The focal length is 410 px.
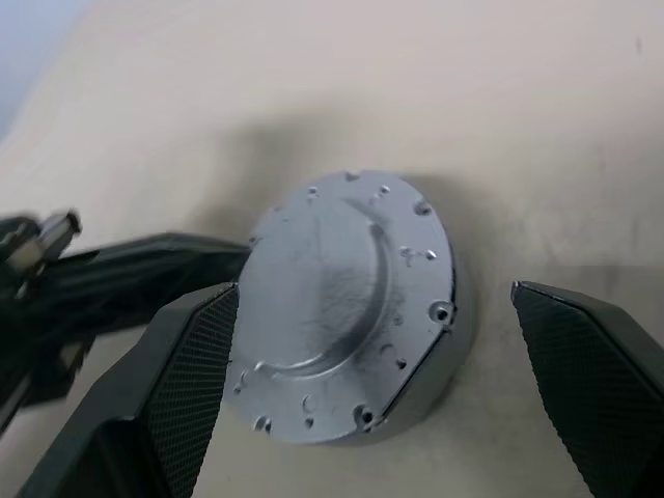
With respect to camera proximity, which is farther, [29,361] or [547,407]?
[29,361]

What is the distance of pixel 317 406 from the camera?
0.115 meters

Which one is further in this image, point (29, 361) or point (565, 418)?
point (29, 361)

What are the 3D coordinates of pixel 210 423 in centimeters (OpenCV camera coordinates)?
(-2.3, 3.3, 7.8)

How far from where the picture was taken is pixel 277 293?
133mm

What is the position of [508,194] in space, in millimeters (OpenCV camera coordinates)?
(66, -21, 150)

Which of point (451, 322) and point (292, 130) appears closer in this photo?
point (451, 322)

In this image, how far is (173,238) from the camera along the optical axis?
15.6cm

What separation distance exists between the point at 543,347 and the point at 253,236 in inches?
4.16

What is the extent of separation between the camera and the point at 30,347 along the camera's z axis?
0.134 meters

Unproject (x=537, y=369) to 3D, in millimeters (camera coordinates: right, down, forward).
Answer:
(45, 26, 88)

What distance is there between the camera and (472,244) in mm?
148

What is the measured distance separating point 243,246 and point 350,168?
7.0cm

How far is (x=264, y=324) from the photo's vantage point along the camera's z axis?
0.130 metres

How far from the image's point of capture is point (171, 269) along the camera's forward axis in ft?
0.464

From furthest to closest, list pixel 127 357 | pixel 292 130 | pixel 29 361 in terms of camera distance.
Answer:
pixel 292 130, pixel 29 361, pixel 127 357

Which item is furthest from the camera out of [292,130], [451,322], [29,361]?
[292,130]

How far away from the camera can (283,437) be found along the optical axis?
4.61 inches

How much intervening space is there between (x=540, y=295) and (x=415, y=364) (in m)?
0.035

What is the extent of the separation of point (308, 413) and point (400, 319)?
0.124ft

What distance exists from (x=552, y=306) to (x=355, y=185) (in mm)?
75

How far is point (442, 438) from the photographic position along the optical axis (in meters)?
0.124
